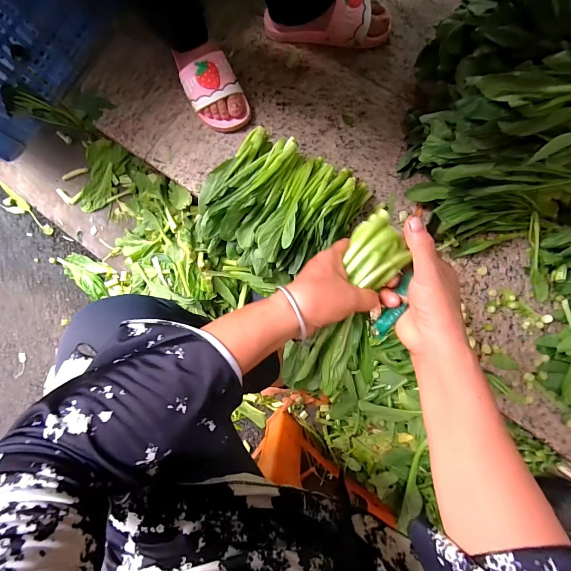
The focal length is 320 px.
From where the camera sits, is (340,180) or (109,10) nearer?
(340,180)

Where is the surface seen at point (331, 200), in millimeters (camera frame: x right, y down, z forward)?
(71, -131, 500)

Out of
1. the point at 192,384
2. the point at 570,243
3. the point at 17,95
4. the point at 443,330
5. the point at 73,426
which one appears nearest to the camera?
the point at 73,426

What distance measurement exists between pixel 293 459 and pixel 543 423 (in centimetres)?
41.1

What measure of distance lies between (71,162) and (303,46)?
0.618 meters

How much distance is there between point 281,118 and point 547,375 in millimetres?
631

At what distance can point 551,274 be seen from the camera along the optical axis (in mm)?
530

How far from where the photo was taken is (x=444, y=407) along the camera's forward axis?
0.279m

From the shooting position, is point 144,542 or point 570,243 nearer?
point 144,542

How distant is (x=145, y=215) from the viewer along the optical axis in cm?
68.4

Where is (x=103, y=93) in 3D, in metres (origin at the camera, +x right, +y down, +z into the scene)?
(-0.377, -0.399, 0.670)

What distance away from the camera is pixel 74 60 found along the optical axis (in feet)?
2.035

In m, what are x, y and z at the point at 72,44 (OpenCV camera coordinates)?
(-0.398, -0.450, 0.605)

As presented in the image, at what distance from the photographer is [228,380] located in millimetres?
269

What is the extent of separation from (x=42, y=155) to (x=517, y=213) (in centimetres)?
101.2

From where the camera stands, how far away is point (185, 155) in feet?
2.033

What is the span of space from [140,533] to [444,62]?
665 millimetres

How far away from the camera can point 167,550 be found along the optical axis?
30.5cm

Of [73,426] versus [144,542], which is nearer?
[73,426]

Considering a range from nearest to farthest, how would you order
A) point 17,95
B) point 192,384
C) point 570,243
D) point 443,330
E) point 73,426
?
point 73,426 < point 192,384 < point 443,330 < point 570,243 < point 17,95

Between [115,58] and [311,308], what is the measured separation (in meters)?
0.697

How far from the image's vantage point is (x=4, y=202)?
0.879 meters

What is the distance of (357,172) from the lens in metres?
0.586
